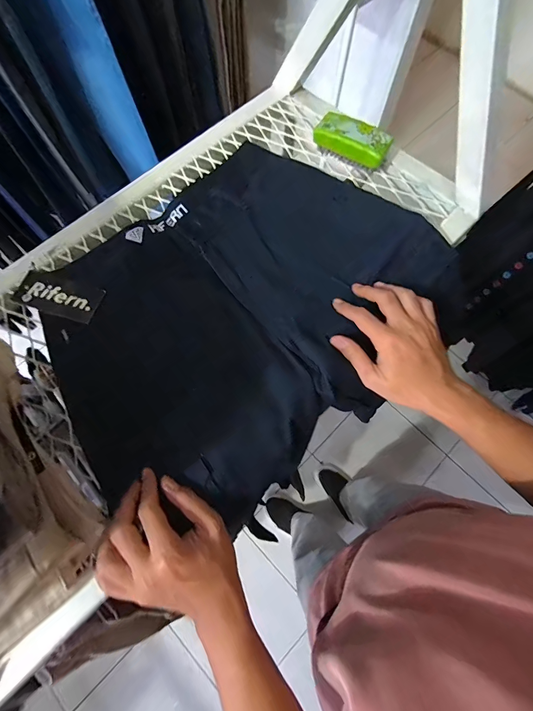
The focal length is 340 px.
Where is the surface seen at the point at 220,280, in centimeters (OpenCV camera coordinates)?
(-5.7, -9.4, 42.7)

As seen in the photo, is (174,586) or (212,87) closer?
(174,586)

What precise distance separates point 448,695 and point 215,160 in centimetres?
61.1

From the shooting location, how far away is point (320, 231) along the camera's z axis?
1.514ft

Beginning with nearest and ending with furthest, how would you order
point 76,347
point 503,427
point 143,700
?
1. point 503,427
2. point 76,347
3. point 143,700

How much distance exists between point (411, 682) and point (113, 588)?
0.247m

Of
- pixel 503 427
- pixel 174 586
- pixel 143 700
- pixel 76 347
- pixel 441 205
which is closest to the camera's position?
pixel 174 586

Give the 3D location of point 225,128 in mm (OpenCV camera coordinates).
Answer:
(-66, -363, 545)

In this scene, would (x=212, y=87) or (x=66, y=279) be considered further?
(x=212, y=87)

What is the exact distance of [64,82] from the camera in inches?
38.59

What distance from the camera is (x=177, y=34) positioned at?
1.044 meters

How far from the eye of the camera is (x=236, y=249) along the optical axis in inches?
17.66

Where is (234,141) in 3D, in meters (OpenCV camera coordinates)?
(-0.049, -0.328, 0.524)

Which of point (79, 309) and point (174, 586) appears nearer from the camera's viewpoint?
point (174, 586)

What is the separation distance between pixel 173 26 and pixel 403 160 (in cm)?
98.0

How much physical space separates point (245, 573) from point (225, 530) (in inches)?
42.77

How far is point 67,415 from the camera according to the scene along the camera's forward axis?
1.270 ft

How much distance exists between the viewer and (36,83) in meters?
0.921

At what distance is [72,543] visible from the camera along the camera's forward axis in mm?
280

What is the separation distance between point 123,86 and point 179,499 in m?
1.205

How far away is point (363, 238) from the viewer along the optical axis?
1.474 ft

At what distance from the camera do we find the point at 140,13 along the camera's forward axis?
3.049ft

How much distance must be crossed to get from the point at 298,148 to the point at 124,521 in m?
0.541
